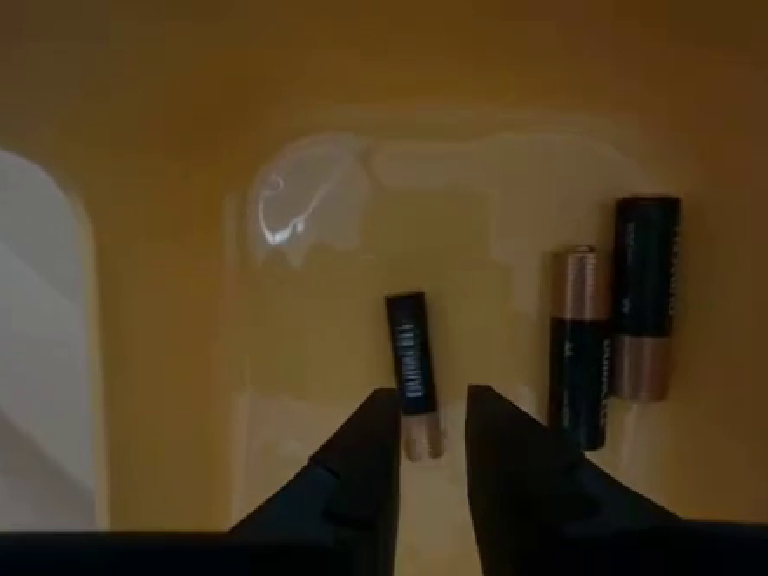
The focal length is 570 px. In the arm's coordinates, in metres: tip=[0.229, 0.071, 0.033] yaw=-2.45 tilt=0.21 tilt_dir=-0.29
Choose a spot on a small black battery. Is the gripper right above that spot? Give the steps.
Small black battery: at (411, 375)
Going straight down, the gripper lands at: (422, 358)
Error right in the image ≈ -0.002 m
Error up in the image ≈ -0.004 m
Image right, in the arm's axes = (cos(yaw), sin(yaw)) = (cos(-2.45), sin(-2.45)) = (-0.770, -0.638)
Image up, in the arm's axes = (-sin(yaw), cos(yaw)) = (0.638, -0.770)
Move = error right × image right + error up × image up = -0.002 × (-0.770, -0.638) + (-0.004) × (0.638, -0.770) = (-0.001, 0.004) m
Target = tip + move = (0.229, 0.071) + (-0.001, 0.004) = (0.228, 0.075) m
Distance to move = √((-0.001)² + 0.004²) = 0.004 m
Lined up (within 0.02 m)? 0.004 < 0.02, so yes
